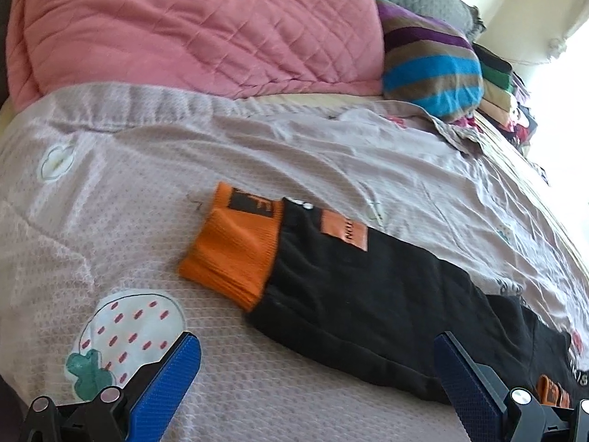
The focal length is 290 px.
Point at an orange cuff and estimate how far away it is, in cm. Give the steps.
Position in the image: (236, 250)
Opposite edges: (202, 226), (274, 261)
Size in the image = √((274 - 202)² + (261 - 226)²) = 80 px
Actual size ≈ 4.7 cm
Depth = focal length × actual size / size in the image = 290 × 4.7 / 80 = 17.0 cm
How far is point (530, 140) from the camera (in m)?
1.83
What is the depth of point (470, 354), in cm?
20.0
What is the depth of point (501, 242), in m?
0.37
